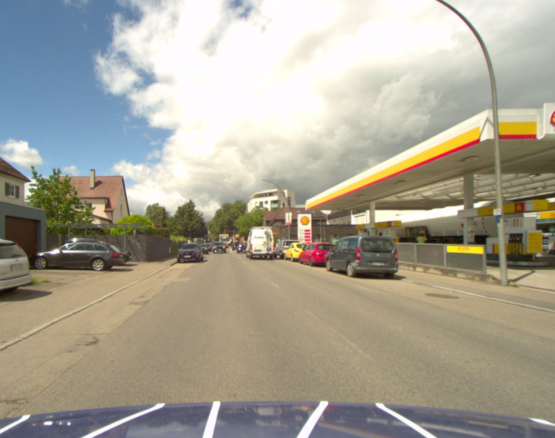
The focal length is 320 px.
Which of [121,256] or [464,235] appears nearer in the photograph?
[121,256]

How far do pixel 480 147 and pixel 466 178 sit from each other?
5.95 meters

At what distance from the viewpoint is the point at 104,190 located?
38.9m

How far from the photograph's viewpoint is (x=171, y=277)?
14.2 meters

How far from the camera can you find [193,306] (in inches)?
313

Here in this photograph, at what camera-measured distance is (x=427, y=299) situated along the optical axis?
9995 mm

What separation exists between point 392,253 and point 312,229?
97.7ft

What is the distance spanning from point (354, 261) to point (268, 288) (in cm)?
433

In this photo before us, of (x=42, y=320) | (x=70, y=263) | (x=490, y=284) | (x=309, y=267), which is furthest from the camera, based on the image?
(x=309, y=267)

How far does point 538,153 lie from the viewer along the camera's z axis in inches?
630

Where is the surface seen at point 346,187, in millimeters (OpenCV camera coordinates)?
(4745, -2222, 25595)

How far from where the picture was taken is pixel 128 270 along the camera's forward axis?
1598cm

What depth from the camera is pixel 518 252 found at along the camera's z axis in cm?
1683

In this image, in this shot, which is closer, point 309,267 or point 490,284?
point 490,284

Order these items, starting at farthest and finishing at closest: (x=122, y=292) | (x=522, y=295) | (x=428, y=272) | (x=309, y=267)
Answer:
(x=309, y=267)
(x=428, y=272)
(x=522, y=295)
(x=122, y=292)

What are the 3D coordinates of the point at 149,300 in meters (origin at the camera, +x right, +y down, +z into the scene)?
(-3.74, 2.36, 8.47)

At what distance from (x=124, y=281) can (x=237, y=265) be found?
375 inches

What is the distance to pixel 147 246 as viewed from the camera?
21338mm

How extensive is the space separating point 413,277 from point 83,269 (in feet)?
53.2

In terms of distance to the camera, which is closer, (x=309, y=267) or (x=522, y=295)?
(x=522, y=295)

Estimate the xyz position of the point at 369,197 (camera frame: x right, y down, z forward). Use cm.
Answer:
(701, -166, 2795)

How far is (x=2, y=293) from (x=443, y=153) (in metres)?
16.8

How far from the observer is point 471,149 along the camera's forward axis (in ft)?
45.8
